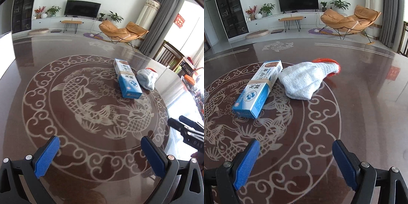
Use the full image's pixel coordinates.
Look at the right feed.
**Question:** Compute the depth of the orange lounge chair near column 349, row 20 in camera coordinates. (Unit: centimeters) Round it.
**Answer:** 112 centimeters.

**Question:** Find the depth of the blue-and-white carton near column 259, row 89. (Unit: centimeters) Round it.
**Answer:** 16 centimeters.

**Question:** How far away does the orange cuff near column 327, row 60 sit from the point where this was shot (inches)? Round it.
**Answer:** 7 inches.

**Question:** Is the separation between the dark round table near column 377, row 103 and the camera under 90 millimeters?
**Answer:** No.

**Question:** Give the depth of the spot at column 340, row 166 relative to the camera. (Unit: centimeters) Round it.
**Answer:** 9 centimeters.

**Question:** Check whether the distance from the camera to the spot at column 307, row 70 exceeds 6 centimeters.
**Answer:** Yes.

